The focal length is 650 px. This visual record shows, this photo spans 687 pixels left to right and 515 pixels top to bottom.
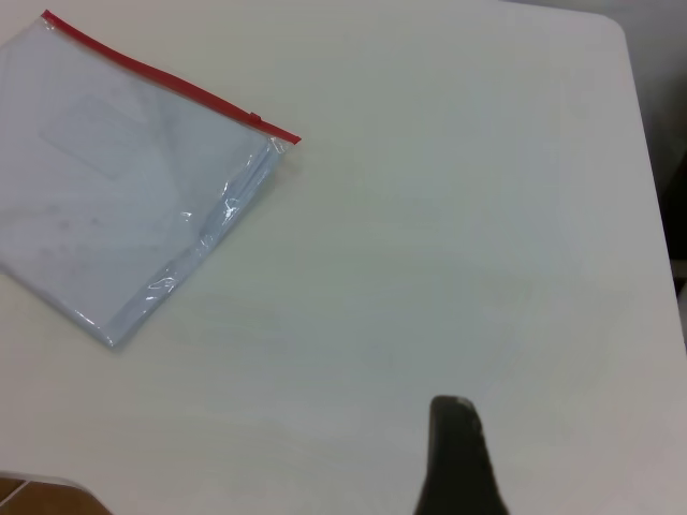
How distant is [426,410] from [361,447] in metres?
0.06

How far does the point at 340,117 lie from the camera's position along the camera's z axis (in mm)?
625

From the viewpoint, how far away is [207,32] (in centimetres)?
67.2

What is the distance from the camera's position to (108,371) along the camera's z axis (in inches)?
19.02

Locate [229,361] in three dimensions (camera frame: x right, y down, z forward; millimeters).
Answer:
(-82, 74, 492)

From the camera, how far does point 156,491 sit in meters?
0.44

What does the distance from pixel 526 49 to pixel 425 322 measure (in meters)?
0.34

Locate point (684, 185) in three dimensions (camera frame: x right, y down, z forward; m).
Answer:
(0.485, -0.109, 0.922)

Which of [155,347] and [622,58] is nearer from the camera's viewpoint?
[155,347]

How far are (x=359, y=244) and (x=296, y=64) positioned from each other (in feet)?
0.72

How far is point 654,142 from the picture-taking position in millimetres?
919

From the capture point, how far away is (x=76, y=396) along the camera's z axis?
47.2 cm

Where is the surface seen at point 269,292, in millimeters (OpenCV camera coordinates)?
(-55, 24, 524)

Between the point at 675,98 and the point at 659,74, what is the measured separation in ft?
0.17

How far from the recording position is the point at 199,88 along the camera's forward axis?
0.63 meters

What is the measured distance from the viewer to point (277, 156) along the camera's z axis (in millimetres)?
595

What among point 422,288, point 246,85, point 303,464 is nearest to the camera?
point 303,464

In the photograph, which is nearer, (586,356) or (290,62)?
(586,356)

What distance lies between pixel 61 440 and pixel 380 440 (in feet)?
0.73

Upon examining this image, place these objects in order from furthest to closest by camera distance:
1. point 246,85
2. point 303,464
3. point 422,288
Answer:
point 246,85, point 422,288, point 303,464

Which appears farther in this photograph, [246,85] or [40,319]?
[246,85]

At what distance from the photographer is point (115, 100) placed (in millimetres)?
619

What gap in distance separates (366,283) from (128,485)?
0.754ft
